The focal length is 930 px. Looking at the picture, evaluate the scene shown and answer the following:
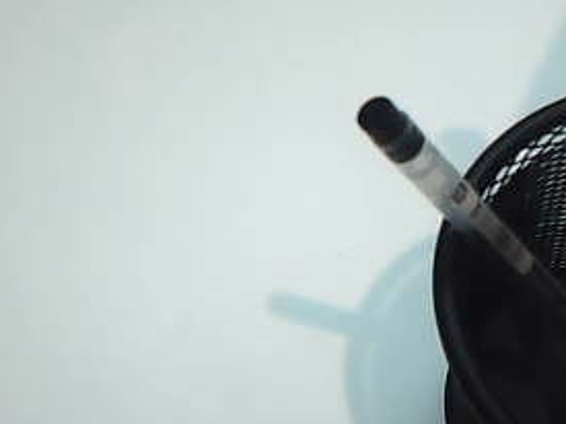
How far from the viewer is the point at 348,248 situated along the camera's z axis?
292mm

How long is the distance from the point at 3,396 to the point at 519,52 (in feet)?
0.656

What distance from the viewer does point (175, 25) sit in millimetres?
341

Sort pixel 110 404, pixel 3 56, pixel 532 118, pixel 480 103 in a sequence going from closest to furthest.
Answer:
pixel 532 118 < pixel 110 404 < pixel 480 103 < pixel 3 56

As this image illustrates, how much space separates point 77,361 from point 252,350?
0.177 feet

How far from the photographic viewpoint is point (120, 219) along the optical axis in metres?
0.308

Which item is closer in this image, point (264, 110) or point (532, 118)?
point (532, 118)

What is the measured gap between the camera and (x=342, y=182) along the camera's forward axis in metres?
0.302

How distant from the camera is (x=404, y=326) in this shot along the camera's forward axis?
0.913 feet

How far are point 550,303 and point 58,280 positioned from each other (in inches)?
6.46

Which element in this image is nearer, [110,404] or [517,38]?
[110,404]

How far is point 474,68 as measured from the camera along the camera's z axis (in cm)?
31.4

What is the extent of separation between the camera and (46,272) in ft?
0.995

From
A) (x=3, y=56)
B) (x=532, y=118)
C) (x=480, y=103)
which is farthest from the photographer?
(x=3, y=56)

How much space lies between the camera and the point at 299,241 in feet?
0.969

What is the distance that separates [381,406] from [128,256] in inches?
3.69

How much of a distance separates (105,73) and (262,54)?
0.188ft

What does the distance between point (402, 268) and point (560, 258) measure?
51mm

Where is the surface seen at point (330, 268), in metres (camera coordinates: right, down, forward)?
(0.015, 0.017, 0.290)

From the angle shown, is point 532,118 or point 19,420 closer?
point 532,118

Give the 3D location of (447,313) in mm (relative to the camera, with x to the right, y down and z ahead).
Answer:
(31, 19, 177)

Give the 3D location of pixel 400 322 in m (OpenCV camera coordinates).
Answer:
(0.035, 0.033, 0.279)

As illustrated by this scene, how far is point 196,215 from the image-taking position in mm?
305
